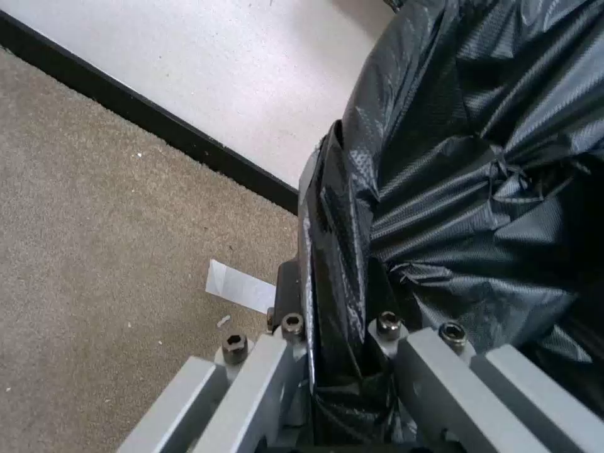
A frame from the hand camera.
Need depth of the spot at (24,281) from the camera. Use cm. -> 40.2
Depth estimate for the spot at (151,221), please. Use cm. -> 52.5
Please determine whether the spot at (220,67) is closer to the camera than the spot at (100,320). Answer yes or no. -> No
Can you estimate how far the spot at (100,320) is from the spot at (24,281), in cm? -> 9.9
